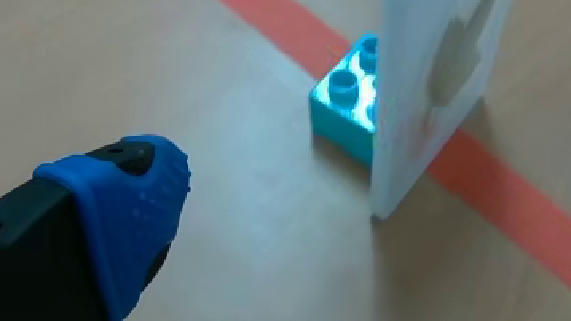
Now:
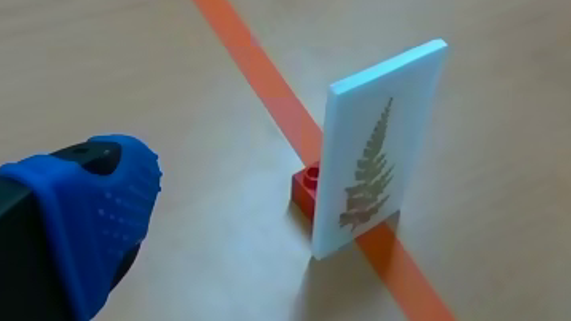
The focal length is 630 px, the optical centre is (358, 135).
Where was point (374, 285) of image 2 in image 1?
[472, 221]
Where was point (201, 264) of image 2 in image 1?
[194, 269]
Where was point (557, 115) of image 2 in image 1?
out of view
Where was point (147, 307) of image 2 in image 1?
out of view
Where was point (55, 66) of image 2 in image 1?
out of view
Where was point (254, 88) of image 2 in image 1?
out of view
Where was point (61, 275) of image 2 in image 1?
on the gripper
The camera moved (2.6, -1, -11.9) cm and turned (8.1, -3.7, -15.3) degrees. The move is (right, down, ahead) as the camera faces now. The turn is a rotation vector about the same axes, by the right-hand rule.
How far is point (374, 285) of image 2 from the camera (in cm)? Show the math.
In image 1: (472, 221)
Lens distortion: small
With the camera's turn undone = (472, 221) rotated by (-8.1, 3.7, 15.3) degrees = (478, 349)
Shift in x = 478 - 374 = 104 px
Pixels from centre = 478 - 358 = 120 px
Depth = (focal length × move right - pixels from centre × move ahead) / shift = (630 × 2.6 - 120 × (-11.9)) / 104 = (1638 - (-1428)) / 104 = 3066 / 104 = 29.5 cm
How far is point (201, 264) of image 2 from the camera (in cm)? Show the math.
In image 1: (194, 269)
Lens distortion: small
With the camera's turn undone = (194, 269) rotated by (-8.1, 3.7, 15.3) degrees = (189, 317)
Shift in y = 317 - 264 = 53 px
Pixels from centre = 317 - 135 = 182 px
Depth = (focal length × move down - pixels from centre × move ahead) / shift = (630 × (-1) - 182 × (-11.9)) / 53 = (-630 - (-2165.8)) / 53 = 1535.8 / 53 = 29.0 cm
